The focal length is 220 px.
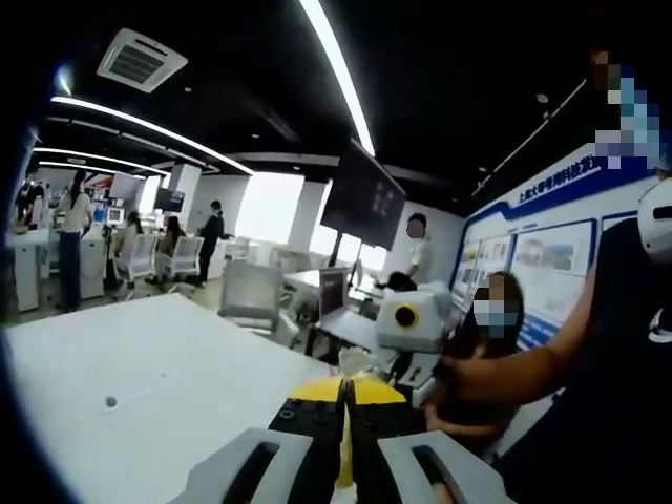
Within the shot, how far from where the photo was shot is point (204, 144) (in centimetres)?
306.0

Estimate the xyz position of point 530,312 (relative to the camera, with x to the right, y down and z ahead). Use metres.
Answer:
(1.496, 0.305, 1.344)

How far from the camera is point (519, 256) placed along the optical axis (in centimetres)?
177.1

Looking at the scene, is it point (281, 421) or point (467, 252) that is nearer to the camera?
point (281, 421)

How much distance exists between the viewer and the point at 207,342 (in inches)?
27.09

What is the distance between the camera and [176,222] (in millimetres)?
2441

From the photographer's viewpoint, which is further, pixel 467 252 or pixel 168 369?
pixel 467 252

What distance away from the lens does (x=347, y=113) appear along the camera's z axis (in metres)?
2.454

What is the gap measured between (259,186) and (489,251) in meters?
5.232

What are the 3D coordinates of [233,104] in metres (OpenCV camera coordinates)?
(-1.680, -2.509, 2.212)

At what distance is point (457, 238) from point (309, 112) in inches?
143.19

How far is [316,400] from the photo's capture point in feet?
0.276

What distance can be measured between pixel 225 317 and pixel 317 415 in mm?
1574

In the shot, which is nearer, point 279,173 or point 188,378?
point 188,378

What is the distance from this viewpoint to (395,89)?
5.507ft

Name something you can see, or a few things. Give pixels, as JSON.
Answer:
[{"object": "bag", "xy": [355, 362]}]

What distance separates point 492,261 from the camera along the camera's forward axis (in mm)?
2417

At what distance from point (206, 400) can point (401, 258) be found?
4223 mm
